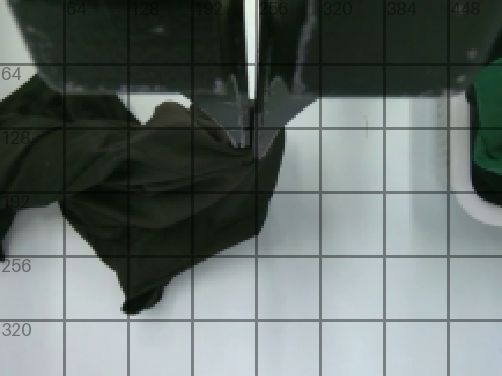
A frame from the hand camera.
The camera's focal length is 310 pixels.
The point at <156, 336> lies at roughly 36 cm from the camera.
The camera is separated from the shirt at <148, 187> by 32 cm.
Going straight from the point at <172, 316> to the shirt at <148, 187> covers 16 cm.
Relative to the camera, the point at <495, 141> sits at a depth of 20 cm.
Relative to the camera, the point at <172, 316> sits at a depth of 36 cm.
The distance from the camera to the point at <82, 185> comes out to 32 cm.
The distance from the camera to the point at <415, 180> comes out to 34 cm.
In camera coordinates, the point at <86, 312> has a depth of 37 cm.
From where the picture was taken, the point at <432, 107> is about 34 cm away.
